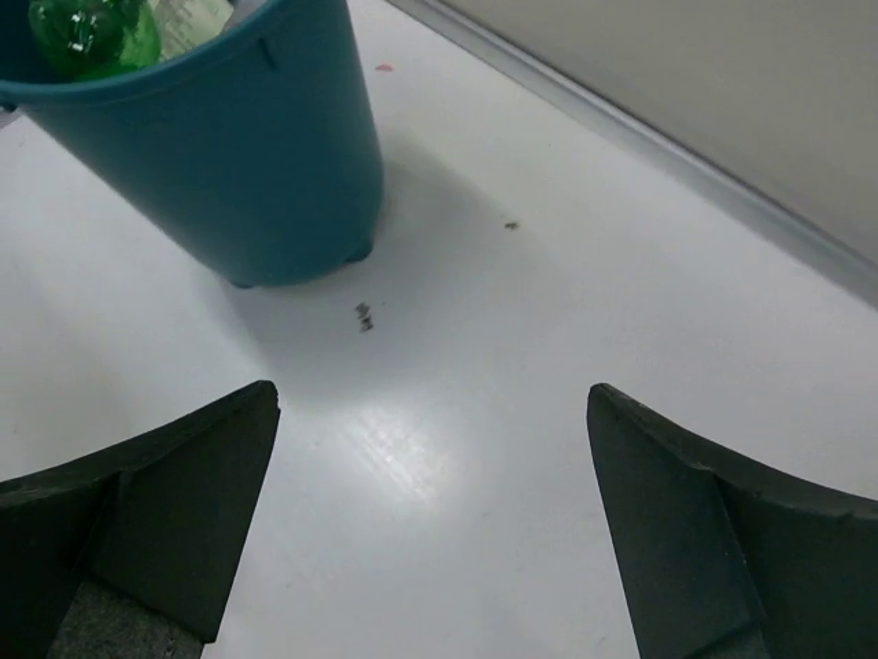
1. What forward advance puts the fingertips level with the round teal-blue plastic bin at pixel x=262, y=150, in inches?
8.8 in.
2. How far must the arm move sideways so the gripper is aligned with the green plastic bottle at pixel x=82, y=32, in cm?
20.4 cm to the left.
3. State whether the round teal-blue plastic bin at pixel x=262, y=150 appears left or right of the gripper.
Left.
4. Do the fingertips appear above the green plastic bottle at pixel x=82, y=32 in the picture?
No.
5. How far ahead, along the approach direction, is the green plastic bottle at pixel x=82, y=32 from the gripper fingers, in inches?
9.3 in.
